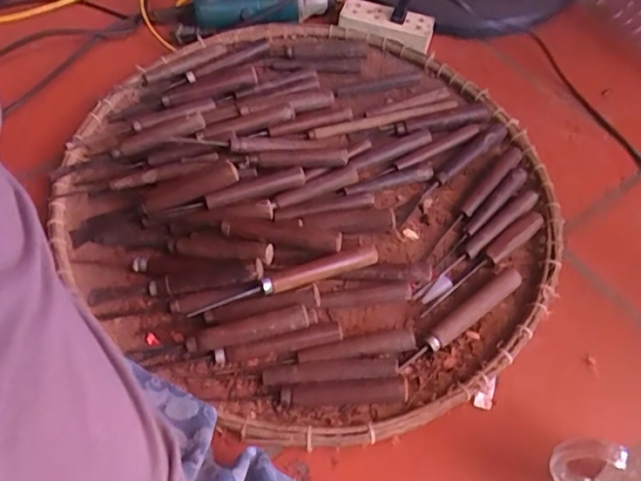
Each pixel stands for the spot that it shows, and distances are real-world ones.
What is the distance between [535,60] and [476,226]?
0.243 m

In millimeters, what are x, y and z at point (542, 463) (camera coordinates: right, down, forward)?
(183, 183, 459)

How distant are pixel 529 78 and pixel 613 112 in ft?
0.554

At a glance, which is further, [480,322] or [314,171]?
[314,171]

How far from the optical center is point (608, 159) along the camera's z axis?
62.9cm

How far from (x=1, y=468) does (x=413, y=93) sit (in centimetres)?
61.1

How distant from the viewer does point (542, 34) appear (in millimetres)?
674

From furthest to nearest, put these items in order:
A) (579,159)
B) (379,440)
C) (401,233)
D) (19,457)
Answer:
(579,159) > (401,233) > (379,440) > (19,457)

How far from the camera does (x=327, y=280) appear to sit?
0.550 m

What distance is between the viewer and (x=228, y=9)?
0.720 metres

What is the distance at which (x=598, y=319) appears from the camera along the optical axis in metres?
0.534

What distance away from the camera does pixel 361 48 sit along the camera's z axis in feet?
2.271

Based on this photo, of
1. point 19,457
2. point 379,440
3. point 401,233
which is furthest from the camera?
point 401,233

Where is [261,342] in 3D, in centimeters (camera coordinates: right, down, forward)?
(-5.1, 8.8, 48.3)

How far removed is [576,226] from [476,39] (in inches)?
10.54

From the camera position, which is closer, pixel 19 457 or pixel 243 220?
pixel 19 457

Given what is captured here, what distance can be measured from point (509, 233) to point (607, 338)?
0.435 feet

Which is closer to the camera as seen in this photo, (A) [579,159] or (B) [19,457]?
(B) [19,457]

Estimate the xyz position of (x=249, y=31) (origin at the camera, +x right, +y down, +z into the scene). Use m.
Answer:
(-0.089, -0.262, 0.699)

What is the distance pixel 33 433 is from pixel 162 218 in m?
0.387

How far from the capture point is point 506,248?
21.80 inches

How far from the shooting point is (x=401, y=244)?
0.569 meters

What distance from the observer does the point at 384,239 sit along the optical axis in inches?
22.58
